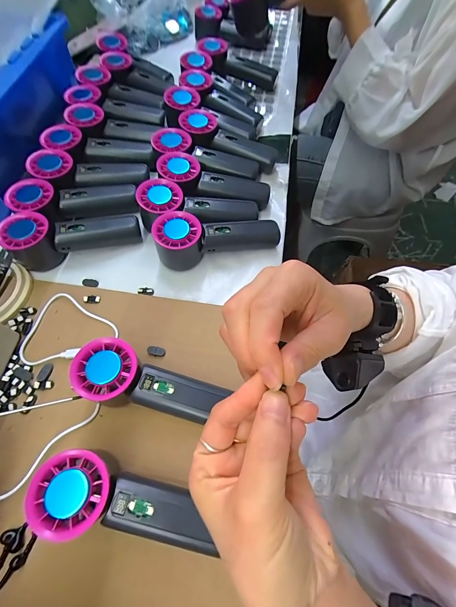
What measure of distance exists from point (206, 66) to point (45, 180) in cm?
36.0

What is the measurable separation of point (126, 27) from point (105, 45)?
10.8 cm

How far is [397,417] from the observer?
0.891ft

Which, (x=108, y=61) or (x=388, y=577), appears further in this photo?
(x=108, y=61)

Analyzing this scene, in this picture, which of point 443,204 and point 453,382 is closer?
point 453,382

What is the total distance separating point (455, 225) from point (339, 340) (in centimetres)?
152.4

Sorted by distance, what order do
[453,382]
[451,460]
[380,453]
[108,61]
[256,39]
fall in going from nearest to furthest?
1. [451,460]
2. [453,382]
3. [380,453]
4. [108,61]
5. [256,39]

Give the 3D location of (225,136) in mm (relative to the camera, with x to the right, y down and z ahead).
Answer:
(-3, -254, 435)

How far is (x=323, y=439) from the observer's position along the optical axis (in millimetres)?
387

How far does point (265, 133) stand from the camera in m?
0.505

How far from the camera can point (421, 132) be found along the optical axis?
497mm

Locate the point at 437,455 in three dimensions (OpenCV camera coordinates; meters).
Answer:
(0.150, 0.109, 0.206)

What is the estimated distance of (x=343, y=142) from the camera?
1.985 ft

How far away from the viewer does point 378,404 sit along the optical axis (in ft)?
1.030

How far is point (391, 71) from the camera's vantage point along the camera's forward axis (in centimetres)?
46.1

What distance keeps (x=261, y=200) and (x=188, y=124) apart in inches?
6.41

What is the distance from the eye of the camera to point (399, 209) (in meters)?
0.746

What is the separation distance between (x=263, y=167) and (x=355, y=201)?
35.9 cm

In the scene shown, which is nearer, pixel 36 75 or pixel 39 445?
pixel 39 445

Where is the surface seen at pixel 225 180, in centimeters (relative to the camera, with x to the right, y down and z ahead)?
(-0.4, -17.5, 40.6)

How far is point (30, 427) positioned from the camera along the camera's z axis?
0.251 metres

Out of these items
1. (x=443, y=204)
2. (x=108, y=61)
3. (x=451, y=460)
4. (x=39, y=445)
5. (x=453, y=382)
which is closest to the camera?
(x=451, y=460)

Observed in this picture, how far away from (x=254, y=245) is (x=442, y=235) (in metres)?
1.284
